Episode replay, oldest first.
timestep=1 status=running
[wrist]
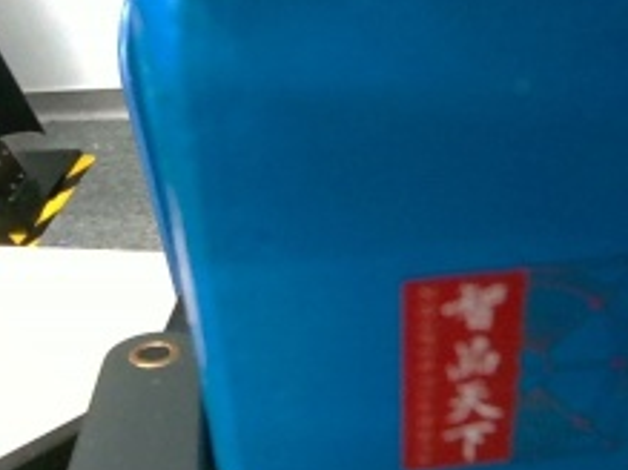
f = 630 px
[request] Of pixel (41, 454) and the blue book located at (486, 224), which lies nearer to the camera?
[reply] blue book located at (486, 224)
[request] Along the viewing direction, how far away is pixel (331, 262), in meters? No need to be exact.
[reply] 0.04
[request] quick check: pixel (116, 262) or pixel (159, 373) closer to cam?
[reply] pixel (159, 373)
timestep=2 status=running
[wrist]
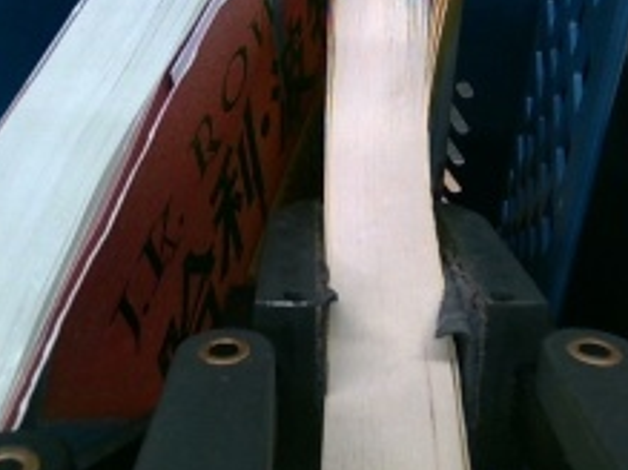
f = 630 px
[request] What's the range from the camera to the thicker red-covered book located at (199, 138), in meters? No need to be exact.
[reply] 0.09
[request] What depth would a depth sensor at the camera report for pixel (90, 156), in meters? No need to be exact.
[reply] 0.07
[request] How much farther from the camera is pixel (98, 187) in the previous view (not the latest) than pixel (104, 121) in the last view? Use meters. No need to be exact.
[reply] 1.47
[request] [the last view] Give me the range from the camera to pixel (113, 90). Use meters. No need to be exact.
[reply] 0.08
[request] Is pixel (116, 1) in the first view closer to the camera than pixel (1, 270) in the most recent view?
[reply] No.
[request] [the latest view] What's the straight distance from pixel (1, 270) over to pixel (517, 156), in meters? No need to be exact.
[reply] 0.18
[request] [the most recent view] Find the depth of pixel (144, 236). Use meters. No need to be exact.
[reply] 0.08
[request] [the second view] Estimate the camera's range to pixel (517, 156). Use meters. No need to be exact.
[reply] 0.21
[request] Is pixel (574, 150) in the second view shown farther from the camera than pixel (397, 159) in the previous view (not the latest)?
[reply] Yes.
